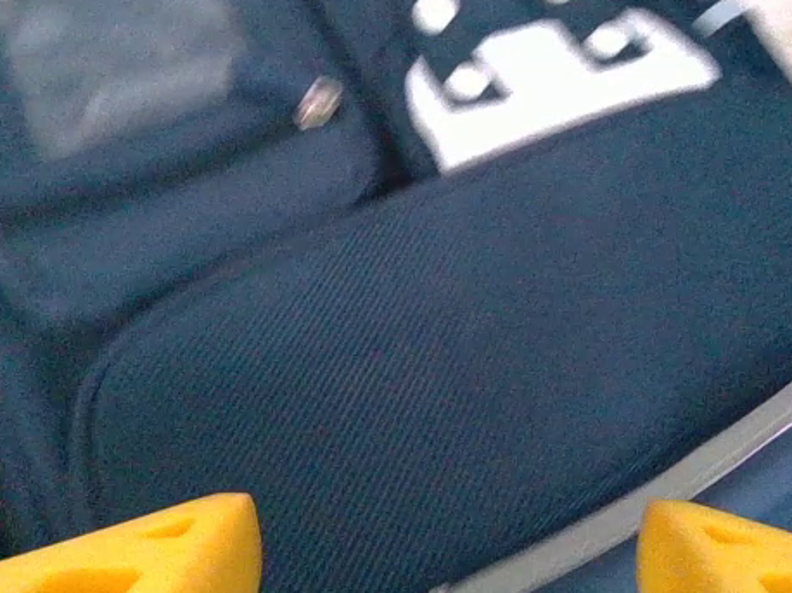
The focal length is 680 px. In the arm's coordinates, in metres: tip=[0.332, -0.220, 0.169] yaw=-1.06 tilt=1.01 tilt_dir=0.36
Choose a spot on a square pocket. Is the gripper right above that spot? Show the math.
Square pocket: at (118, 45)
Where the gripper would land: (380, 586)
Error right in the image ≈ -0.097 m
Error up in the image ≈ 0.171 m
Image right, in the arm's axes = (cos(yaw), sin(yaw)) = (cos(-1.06), sin(-1.06)) = (0.489, -0.872)
Image up, in the arm's axes = (-sin(yaw), cos(yaw)) = (0.872, 0.489)
Move = error right × image right + error up × image up = -0.097 × (0.489, -0.872) + 0.171 × (0.872, 0.489) = (0.102, 0.168) m
Goal = tip + move = (0.332, -0.220) + (0.102, 0.168) = (0.434, -0.052) m
Length of the move = √(0.102² + 0.168²) = 0.197 m
Lined up (within 0.02 m)? 0.197 ≥ 0.02, so no
